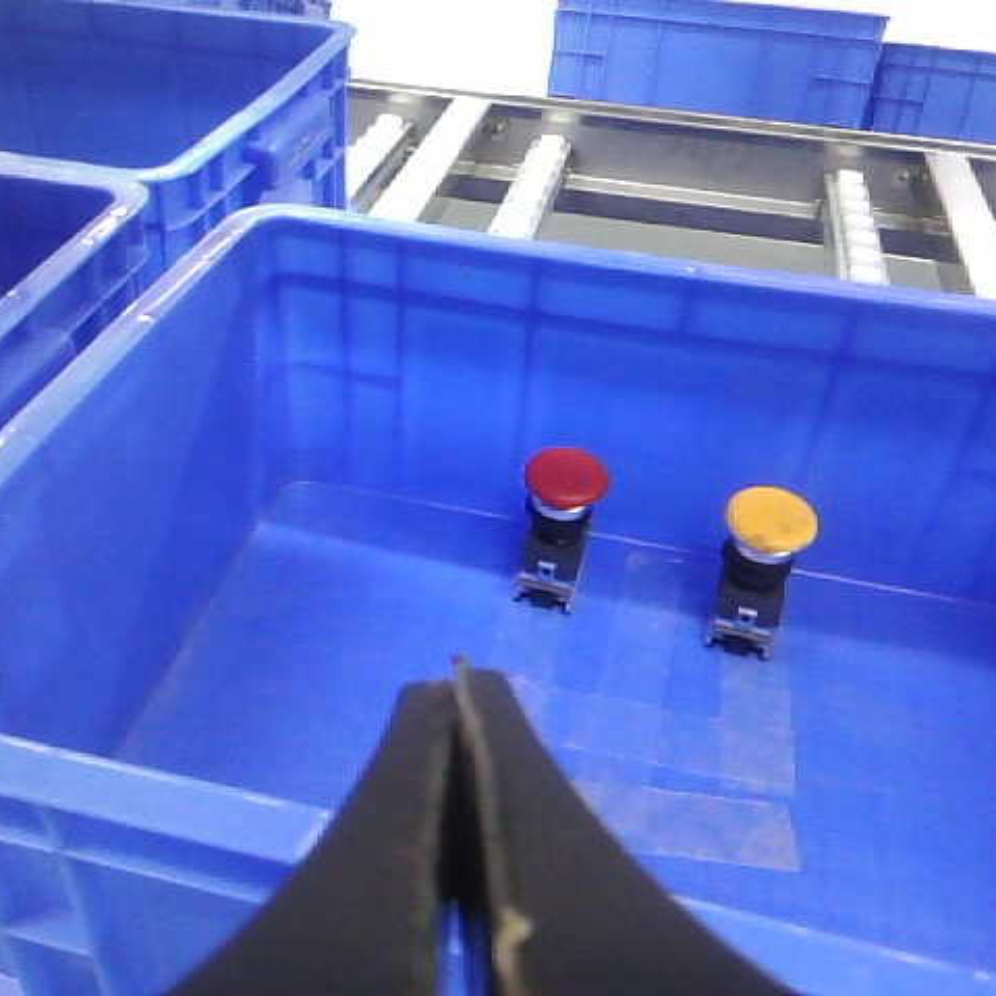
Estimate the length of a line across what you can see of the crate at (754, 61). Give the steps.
Real size ≈ 34.5 cm
Edge pixels: (554, 38), (873, 72)
Apparent size = √((873 - 554)² + (72 - 38)²) = 321 px
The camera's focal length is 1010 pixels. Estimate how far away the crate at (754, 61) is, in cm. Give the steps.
Depth = focal length · real size / apparent size = 1010 · 34.5 / 321 = 108.6 cm
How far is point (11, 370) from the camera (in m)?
0.390
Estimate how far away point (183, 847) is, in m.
0.226
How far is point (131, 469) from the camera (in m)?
0.386
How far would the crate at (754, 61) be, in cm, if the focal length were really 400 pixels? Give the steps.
Depth = focal length · real size / apparent size = 400 · 34.5 / 321 = 43.0 cm
